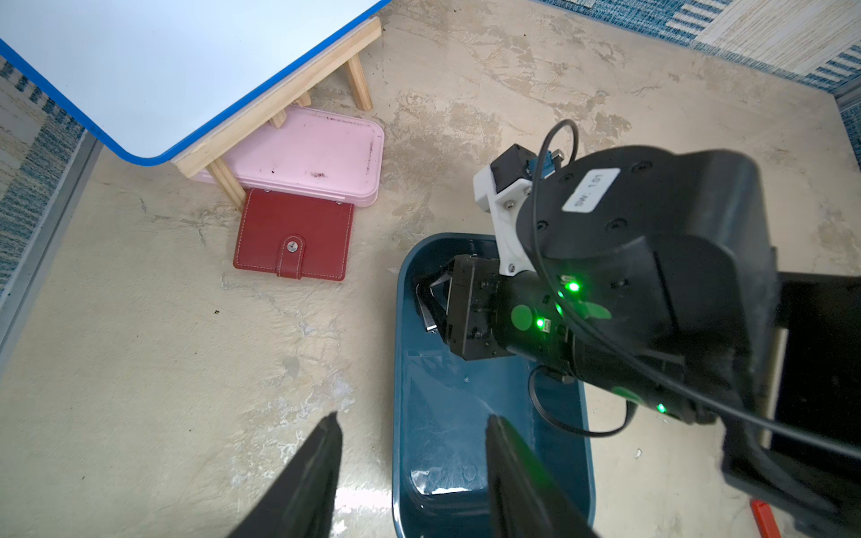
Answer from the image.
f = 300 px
> For alignment with the pink lidded plastic box at 313,154, how should the TCP move across and up or down in its own frame in centimeters? Round it. Say it as you would aloud.
Left: eleven centimetres; up: four centimetres.
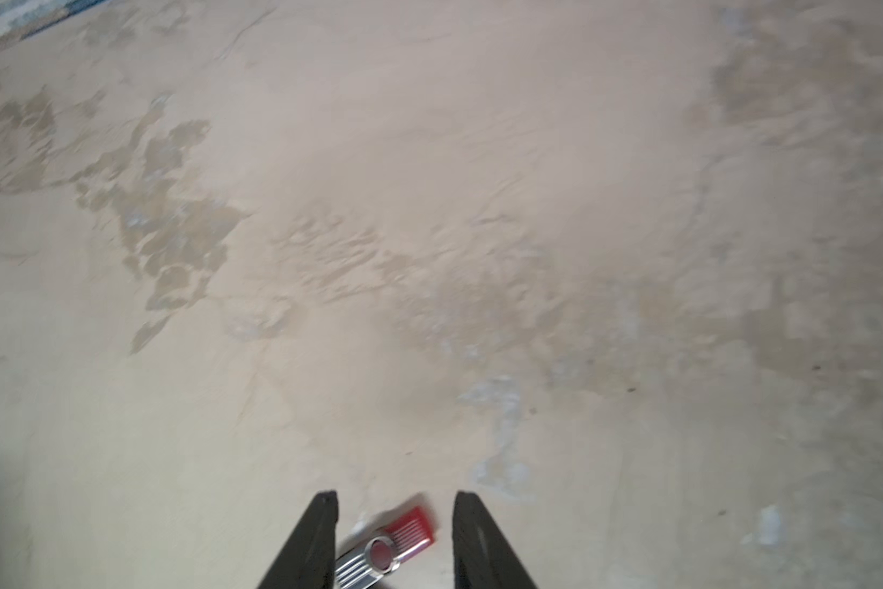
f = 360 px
> For alignment with the red drive at 390,545, how should the TCP move across and up or down in its own frame in centimeters? Round it. Say it as you would aloud.
Left: zero centimetres; down: nine centimetres.
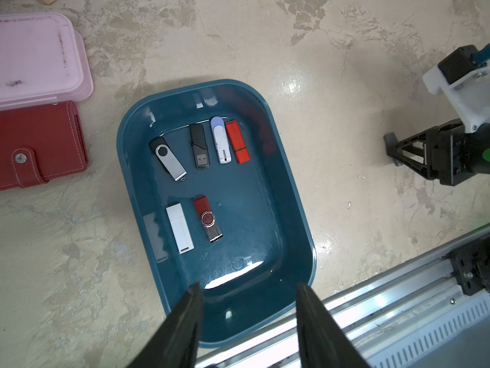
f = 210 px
> For alignment with the red case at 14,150, how should the TCP move across and up or down in its own frame in centimeters? Round it. Say it as you would aloud.
Left: twenty-five centimetres; up: two centimetres.
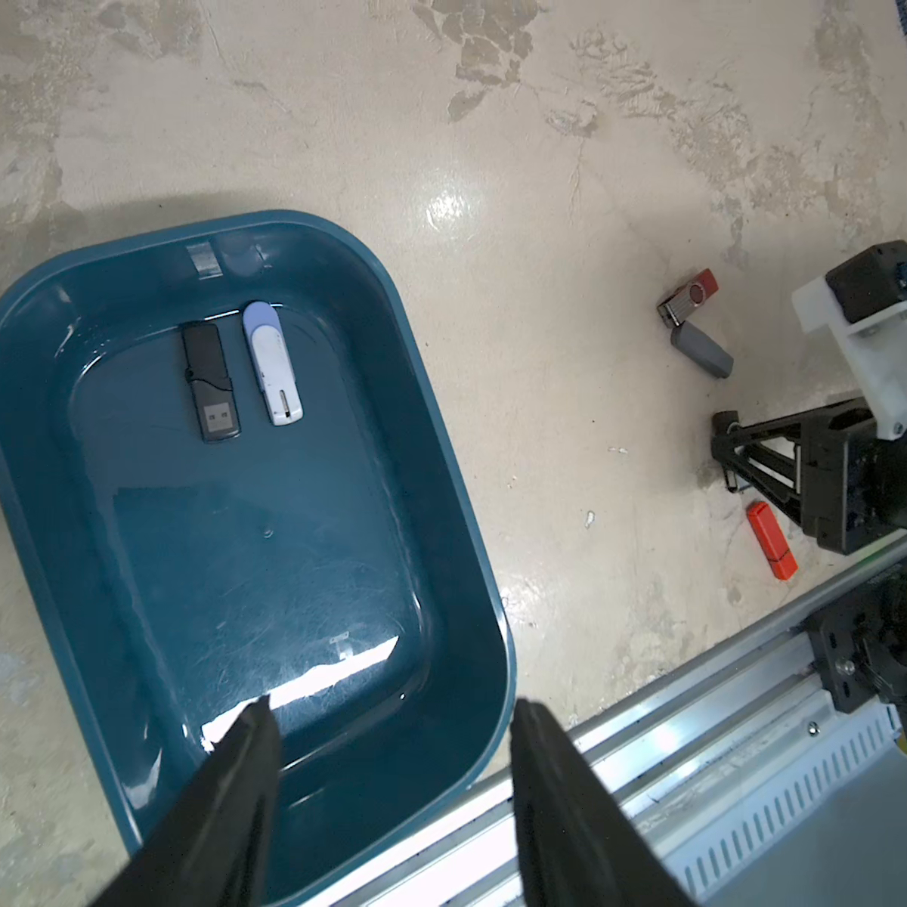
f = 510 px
> For alignment with the white-and-lavender flash drive at 273,366, how should the TCP move across and up or down in its own frame in centimeters? Round it. Say it as you would aloud.
Left: six centimetres; up: zero centimetres.
